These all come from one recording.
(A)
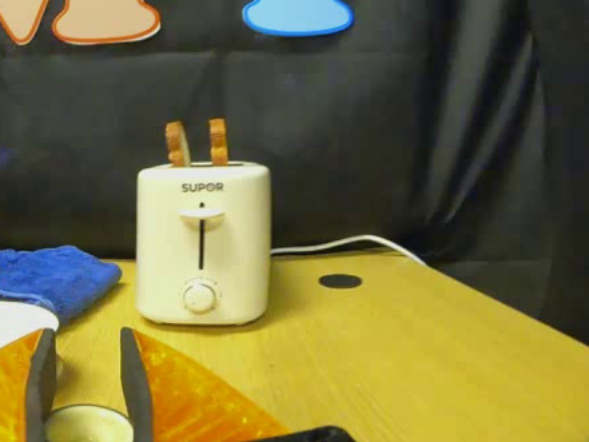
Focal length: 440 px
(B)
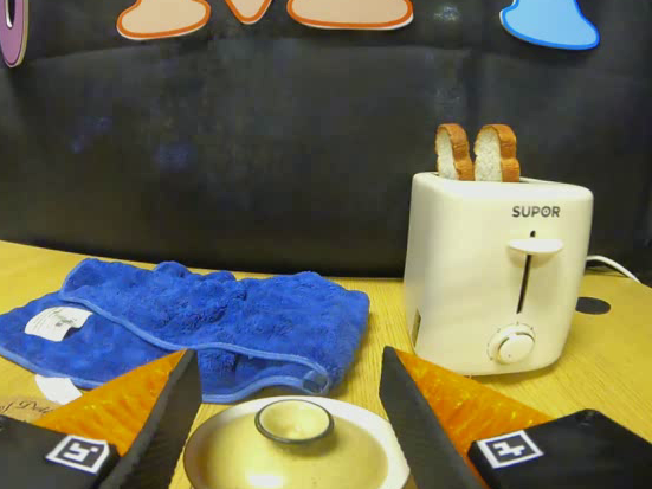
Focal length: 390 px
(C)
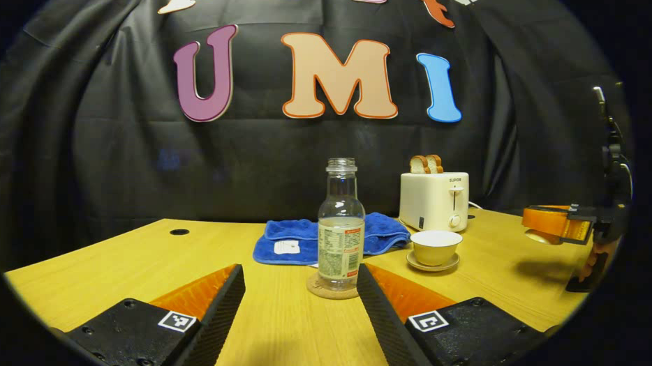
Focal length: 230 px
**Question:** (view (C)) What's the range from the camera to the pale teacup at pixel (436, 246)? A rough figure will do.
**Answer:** 29 centimetres

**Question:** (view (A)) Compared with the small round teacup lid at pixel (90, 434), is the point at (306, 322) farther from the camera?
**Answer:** yes

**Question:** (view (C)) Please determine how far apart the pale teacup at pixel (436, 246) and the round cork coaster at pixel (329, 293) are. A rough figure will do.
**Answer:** 17 centimetres

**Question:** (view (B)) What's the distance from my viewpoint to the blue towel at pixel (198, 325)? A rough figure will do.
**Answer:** 30 centimetres

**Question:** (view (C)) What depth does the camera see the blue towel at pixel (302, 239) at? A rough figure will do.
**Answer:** 47 centimetres

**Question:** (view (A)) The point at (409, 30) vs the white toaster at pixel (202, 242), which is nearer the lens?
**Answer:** the white toaster at pixel (202, 242)

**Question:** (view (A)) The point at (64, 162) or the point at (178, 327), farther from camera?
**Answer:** the point at (64, 162)

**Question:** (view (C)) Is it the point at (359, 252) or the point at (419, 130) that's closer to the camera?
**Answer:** the point at (359, 252)

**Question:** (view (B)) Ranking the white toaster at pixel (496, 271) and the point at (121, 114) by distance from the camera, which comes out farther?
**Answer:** the point at (121, 114)

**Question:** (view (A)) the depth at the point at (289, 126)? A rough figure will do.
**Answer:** 60 centimetres

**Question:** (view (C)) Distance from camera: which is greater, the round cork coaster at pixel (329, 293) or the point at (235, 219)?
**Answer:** the point at (235, 219)

